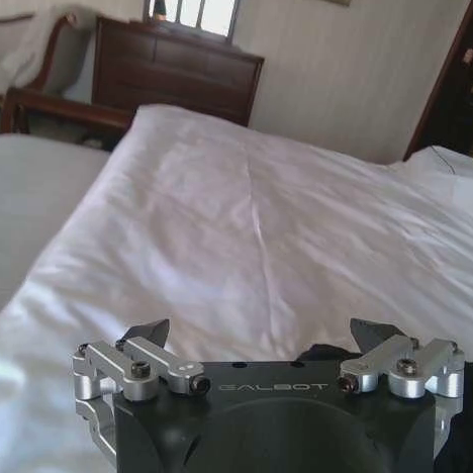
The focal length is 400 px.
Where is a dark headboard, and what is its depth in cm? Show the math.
Location: (149, 64)
Edge pixels: (96, 61), (257, 82)
Span in the image = √((257 − 96)² + (82 − 61)²) = 162 px
Real span ≈ 113.2 cm
Depth = focal length × real span / span in the image = 400 × 113.2 / 162 = 279.5 cm
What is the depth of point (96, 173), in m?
1.25
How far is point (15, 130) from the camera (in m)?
1.47
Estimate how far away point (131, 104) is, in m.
2.86
